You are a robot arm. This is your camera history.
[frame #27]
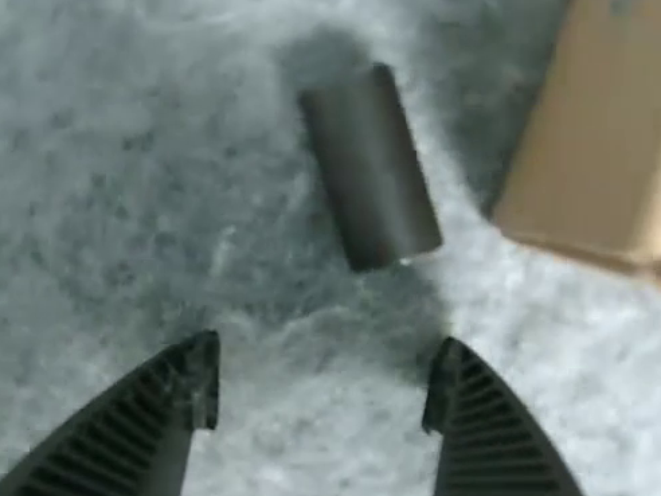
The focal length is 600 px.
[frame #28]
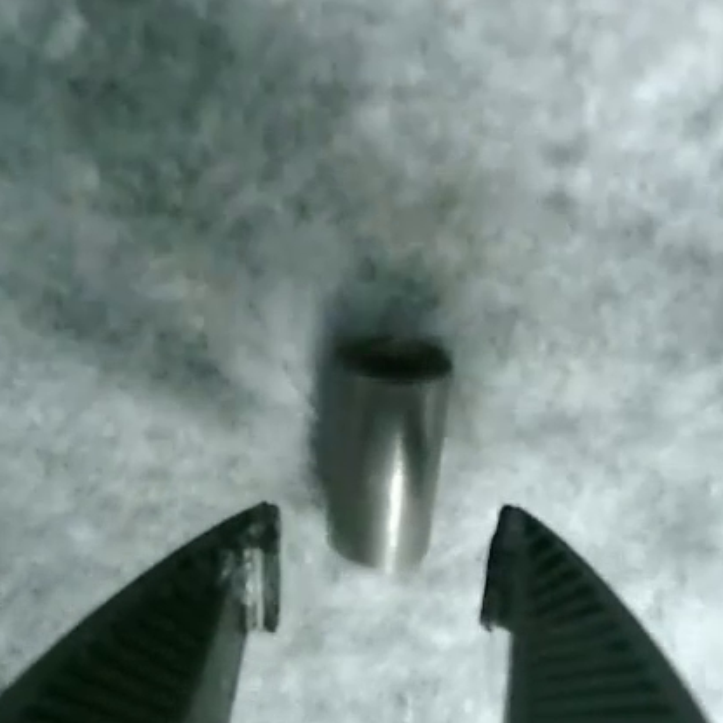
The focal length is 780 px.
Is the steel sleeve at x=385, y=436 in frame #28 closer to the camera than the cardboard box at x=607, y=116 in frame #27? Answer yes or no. No
